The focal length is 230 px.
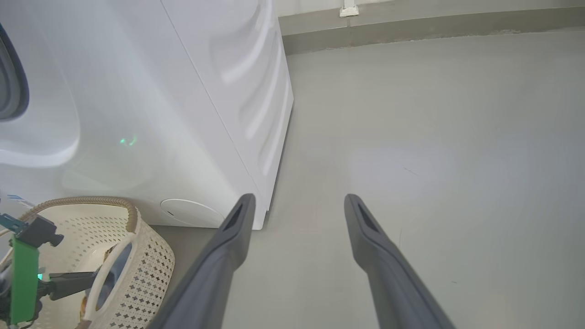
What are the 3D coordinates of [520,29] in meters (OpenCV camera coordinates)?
(0.749, -0.448, 0.687)

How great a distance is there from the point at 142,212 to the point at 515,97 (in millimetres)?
850

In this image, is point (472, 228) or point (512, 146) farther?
point (512, 146)

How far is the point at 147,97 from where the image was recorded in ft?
0.626

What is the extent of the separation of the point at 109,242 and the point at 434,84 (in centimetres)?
88.0

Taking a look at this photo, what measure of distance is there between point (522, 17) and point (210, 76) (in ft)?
3.267

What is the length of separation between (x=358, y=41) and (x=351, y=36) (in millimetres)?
31

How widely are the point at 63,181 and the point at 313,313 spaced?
442mm

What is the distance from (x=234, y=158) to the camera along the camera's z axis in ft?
0.984

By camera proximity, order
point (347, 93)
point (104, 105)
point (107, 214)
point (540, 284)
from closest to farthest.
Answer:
point (104, 105) → point (540, 284) → point (107, 214) → point (347, 93)

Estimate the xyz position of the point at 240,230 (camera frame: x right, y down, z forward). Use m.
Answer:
(-0.019, 0.023, 0.080)

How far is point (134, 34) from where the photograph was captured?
0.157 metres

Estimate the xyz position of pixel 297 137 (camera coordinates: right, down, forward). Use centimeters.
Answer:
(1.1, -6.9, 56.6)

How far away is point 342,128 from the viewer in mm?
560

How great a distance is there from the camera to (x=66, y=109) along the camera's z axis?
23.4cm

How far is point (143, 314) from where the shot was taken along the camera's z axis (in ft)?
1.050

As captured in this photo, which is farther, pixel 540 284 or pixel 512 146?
pixel 512 146

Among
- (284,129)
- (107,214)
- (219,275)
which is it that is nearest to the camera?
(219,275)

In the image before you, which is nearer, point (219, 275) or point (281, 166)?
point (219, 275)

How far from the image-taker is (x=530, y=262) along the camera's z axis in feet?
0.969

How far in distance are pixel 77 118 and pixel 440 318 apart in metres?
0.327

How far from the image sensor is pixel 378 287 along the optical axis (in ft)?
0.219

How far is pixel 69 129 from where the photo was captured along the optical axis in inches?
10.45
